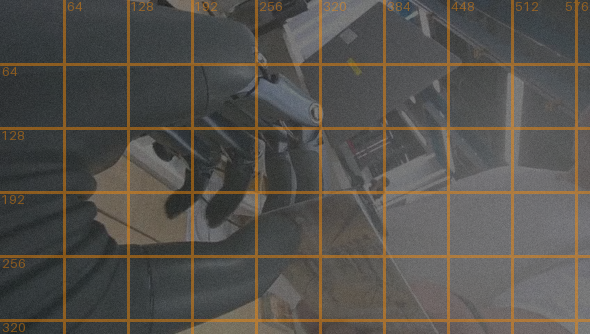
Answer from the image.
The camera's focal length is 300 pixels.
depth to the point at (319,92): 64.1cm
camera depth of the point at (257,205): 59.0cm
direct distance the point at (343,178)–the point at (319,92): 21.1cm
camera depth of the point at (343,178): 53.9cm
